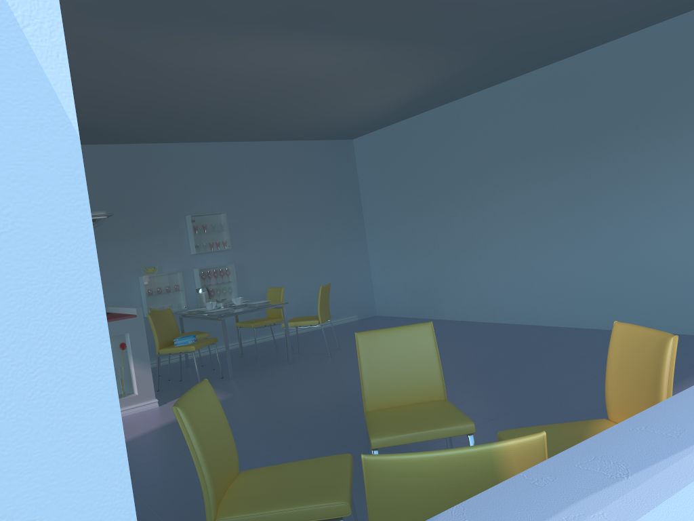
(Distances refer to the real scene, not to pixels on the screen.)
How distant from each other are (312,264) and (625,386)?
6.17m

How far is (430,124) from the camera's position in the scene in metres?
7.11

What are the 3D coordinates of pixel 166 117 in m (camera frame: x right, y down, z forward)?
(-1.72, -1.36, 5.71)

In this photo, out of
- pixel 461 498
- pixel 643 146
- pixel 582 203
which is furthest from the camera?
pixel 582 203

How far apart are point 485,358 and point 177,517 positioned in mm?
2956

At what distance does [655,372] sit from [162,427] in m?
3.31

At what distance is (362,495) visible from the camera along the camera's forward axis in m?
2.60

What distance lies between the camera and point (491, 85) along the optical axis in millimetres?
6242

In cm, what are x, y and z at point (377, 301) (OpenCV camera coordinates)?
(42, 58, 845)

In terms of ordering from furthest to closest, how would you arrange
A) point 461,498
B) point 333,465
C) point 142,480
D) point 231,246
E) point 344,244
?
point 344,244 → point 231,246 → point 142,480 → point 333,465 → point 461,498

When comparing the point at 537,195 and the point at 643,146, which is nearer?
the point at 643,146

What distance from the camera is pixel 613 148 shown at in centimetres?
518

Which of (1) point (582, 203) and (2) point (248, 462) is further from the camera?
(1) point (582, 203)

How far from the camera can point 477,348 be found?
210 inches

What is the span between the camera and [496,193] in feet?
20.6

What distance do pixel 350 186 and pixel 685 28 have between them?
180 inches

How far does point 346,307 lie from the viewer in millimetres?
8225

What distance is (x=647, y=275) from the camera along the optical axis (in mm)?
4977

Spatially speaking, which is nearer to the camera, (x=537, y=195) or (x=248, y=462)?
(x=248, y=462)

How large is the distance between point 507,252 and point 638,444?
5.45 meters

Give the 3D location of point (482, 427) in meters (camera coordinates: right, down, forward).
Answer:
(0.74, 0.90, 3.26)

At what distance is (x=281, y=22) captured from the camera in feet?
12.3

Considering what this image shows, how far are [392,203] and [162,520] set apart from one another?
18.8ft
